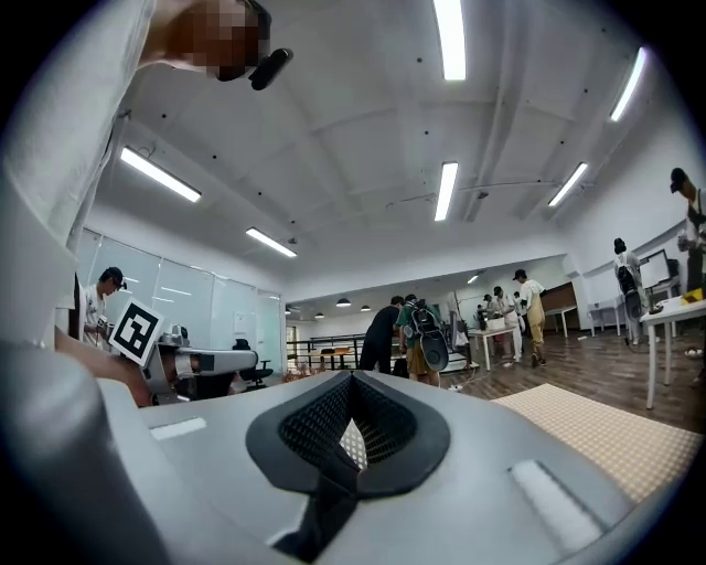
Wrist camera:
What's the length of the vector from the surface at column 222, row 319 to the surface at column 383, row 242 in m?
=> 3.89
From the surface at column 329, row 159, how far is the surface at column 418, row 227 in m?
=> 2.59
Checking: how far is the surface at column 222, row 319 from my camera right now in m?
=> 2.63
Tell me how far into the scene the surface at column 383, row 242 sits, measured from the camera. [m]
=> 4.02
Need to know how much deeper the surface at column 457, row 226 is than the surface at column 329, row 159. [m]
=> 1.28
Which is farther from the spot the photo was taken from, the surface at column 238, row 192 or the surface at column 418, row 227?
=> surface at column 418, row 227
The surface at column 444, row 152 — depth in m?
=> 2.02
